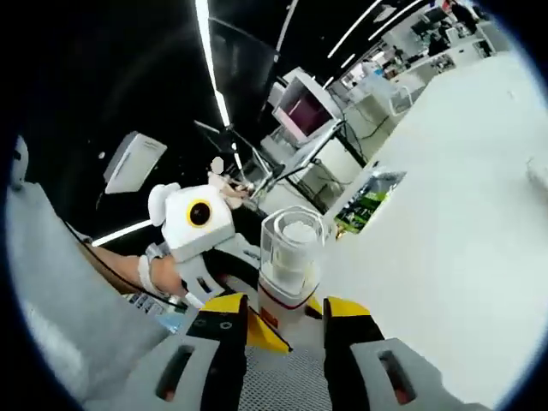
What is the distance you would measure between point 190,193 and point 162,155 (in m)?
3.535

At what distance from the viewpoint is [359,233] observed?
0.286 m

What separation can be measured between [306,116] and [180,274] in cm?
71.8

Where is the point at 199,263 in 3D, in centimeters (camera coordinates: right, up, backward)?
(-8.3, -4.7, -15.8)

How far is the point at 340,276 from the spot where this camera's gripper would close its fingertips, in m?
0.144

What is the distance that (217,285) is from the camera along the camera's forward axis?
139mm

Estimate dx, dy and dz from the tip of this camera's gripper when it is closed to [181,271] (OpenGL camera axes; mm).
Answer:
(-110, 2, -18)

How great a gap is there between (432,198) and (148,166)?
337.8 cm

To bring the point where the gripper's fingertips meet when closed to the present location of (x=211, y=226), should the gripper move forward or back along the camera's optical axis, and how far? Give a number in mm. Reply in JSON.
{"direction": "forward", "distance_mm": 39}

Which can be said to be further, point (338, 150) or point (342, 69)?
point (342, 69)

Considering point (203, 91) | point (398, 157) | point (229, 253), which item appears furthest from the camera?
point (203, 91)

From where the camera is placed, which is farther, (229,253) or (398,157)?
(398,157)

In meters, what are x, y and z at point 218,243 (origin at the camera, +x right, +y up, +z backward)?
(-0.070, -0.031, -0.182)

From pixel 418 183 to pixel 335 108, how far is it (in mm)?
473

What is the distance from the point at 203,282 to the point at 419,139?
483 mm

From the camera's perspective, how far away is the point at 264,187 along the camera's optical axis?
137.1cm

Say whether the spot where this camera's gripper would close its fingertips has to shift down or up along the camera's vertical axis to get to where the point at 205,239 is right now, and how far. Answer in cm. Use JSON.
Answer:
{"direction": "up", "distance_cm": 3.1}

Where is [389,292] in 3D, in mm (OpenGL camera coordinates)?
(115, -86, -163)

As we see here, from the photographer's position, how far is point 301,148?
0.769m

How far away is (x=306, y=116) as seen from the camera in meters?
0.673

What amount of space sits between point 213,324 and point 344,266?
8.95 inches

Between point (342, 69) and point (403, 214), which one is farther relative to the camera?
point (342, 69)

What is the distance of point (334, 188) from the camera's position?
1.983 metres

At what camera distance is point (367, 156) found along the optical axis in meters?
2.500

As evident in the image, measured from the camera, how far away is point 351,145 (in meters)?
0.761

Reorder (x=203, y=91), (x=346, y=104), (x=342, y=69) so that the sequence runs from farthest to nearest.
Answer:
(x=342, y=69), (x=346, y=104), (x=203, y=91)

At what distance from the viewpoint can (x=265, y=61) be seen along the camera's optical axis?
16.63 inches
